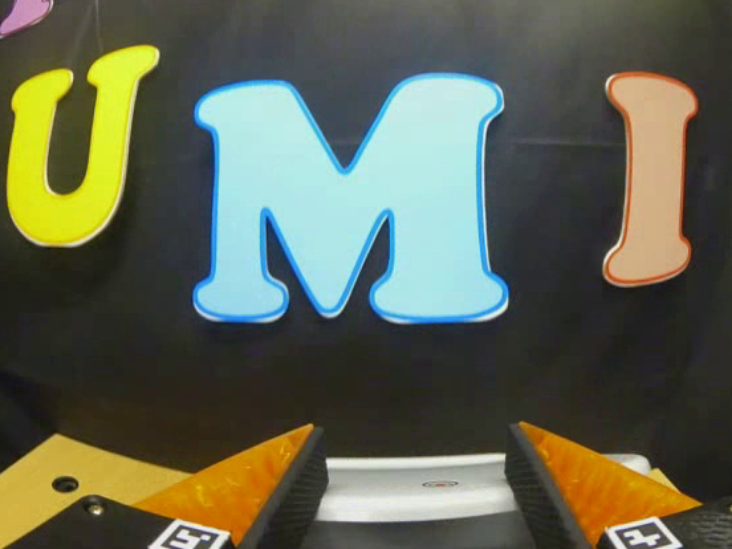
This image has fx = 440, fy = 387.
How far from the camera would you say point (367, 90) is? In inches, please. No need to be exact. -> approx. 16 inches
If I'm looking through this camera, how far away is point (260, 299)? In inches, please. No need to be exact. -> approx. 18 inches
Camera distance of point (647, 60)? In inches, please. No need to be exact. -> approx. 15 inches
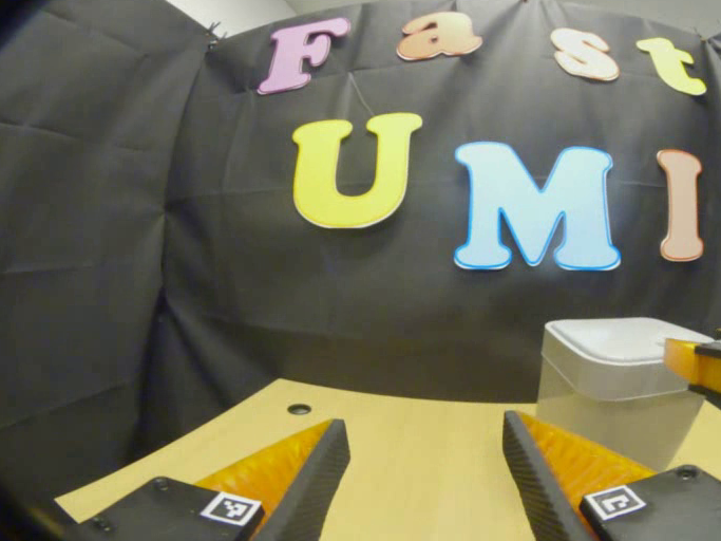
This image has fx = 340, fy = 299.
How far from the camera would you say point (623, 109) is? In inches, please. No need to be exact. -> approx. 25 inches
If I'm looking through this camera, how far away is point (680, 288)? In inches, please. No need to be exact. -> approx. 24 inches
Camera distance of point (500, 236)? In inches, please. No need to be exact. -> approx. 29 inches
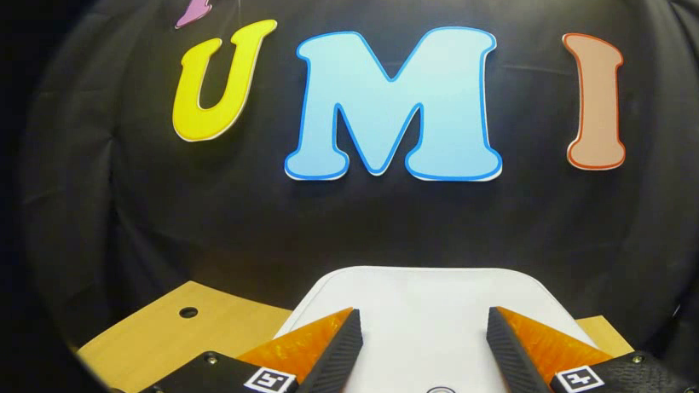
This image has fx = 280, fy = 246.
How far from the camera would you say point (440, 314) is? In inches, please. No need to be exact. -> approx. 7 inches
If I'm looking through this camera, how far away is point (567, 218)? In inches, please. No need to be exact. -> approx. 14 inches
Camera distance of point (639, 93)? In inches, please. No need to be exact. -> approx. 10 inches
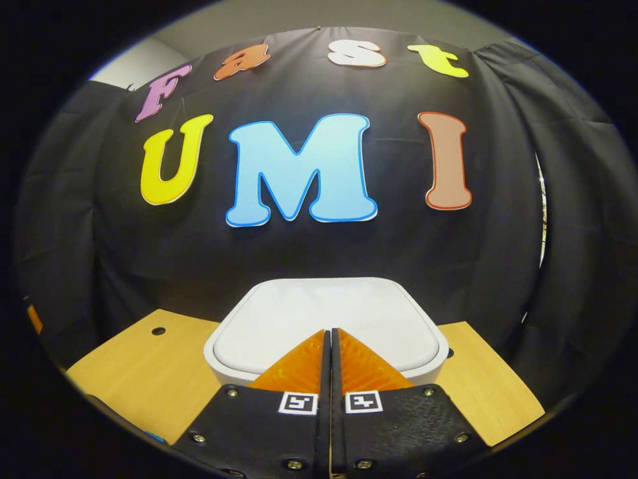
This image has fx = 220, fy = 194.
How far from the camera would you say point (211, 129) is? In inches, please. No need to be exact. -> approx. 19 inches
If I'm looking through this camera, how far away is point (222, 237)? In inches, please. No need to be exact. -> approx. 20 inches
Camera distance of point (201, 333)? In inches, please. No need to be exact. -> approx. 21 inches
